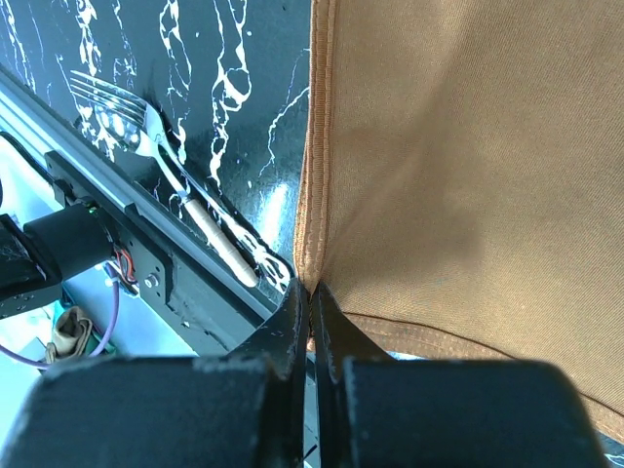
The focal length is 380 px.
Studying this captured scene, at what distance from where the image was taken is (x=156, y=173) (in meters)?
0.297

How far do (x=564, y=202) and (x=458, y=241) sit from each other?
0.039 m

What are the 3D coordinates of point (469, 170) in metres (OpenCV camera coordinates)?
(0.057, -0.025, 0.140)

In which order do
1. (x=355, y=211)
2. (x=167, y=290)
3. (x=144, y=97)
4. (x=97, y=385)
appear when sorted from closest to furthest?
(x=97, y=385)
(x=355, y=211)
(x=144, y=97)
(x=167, y=290)

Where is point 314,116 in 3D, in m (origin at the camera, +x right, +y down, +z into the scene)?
(-0.001, -0.041, 0.129)

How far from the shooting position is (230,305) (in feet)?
1.038

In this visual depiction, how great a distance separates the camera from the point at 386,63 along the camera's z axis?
0.132 metres

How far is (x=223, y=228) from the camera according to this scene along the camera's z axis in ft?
0.883

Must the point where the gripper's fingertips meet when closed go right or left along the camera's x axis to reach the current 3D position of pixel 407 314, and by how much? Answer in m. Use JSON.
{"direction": "right", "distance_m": 0.042}

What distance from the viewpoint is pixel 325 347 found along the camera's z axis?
83 mm

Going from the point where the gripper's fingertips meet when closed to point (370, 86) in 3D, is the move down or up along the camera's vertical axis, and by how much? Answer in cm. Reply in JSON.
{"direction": "up", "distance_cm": 7.3}

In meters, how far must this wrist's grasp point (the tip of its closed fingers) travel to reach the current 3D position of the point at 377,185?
0.047

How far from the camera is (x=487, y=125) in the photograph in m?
0.130

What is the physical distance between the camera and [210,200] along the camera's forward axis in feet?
0.858

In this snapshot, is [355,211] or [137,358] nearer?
[137,358]

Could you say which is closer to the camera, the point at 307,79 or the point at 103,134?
the point at 307,79

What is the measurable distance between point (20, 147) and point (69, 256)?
8.05 inches

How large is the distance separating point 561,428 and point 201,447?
0.091 feet

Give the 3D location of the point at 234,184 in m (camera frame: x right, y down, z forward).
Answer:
(-0.052, -0.034, 0.244)

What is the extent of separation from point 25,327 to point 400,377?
912mm

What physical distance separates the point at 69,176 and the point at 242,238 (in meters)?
0.245

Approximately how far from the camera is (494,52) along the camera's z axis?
0.119 m

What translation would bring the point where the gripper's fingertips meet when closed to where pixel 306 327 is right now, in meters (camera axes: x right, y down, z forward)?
(-0.001, 0.003, -0.054)

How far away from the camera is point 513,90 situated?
0.120 metres

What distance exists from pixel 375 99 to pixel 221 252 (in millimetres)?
170

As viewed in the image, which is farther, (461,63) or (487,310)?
(487,310)

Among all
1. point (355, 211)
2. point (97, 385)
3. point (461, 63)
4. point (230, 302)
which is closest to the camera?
point (97, 385)
